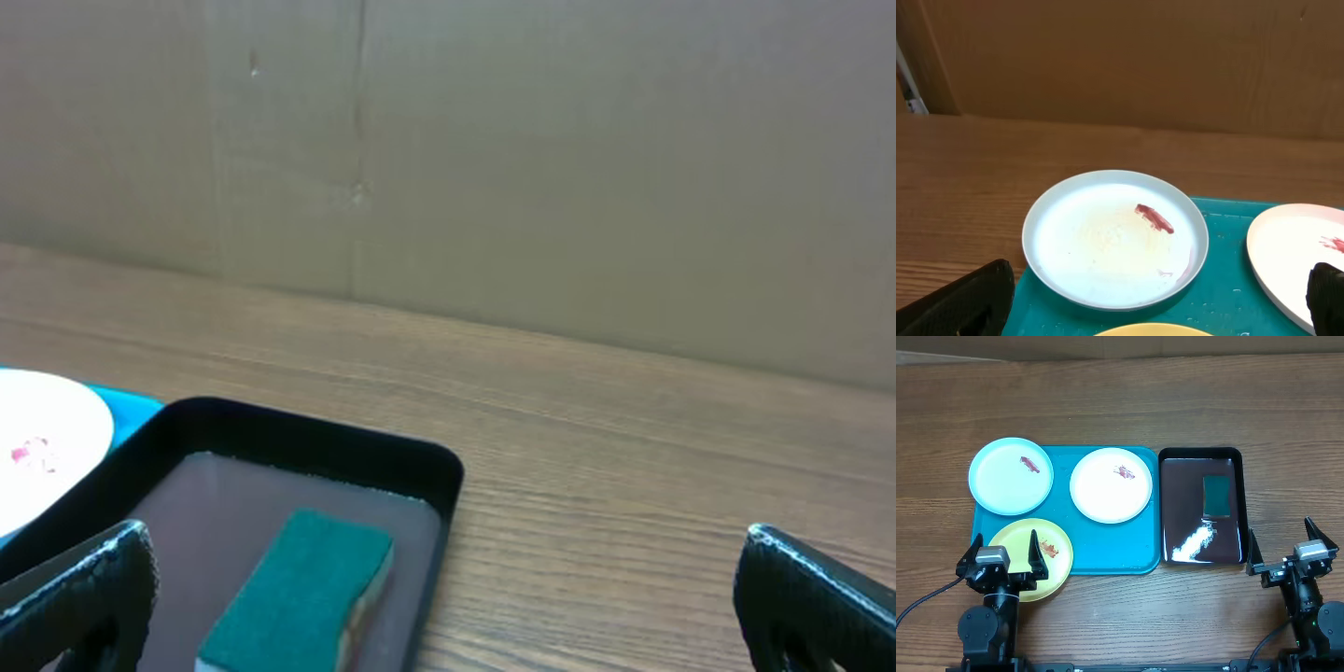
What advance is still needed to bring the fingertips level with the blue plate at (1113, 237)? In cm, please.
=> 18.5cm
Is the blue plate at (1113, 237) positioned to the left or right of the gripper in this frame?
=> Left
